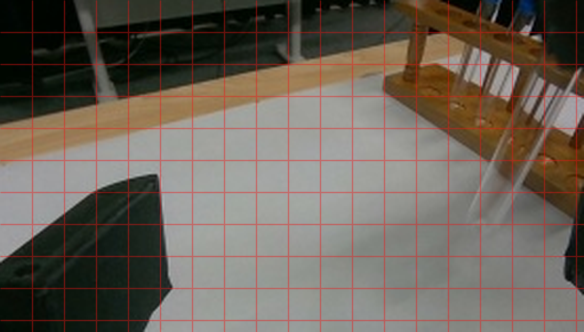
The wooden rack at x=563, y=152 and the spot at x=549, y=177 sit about 39 mm from each other.
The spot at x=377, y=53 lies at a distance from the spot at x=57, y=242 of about 526 mm.
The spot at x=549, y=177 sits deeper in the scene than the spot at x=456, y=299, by 63 mm.
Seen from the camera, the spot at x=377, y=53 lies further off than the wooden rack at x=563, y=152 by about 229 mm.
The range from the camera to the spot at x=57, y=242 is 72 mm.
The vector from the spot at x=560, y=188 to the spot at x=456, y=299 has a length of 121 mm.
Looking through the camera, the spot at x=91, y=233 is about 75 mm away.
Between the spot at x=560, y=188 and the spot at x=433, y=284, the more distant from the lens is the spot at x=560, y=188.
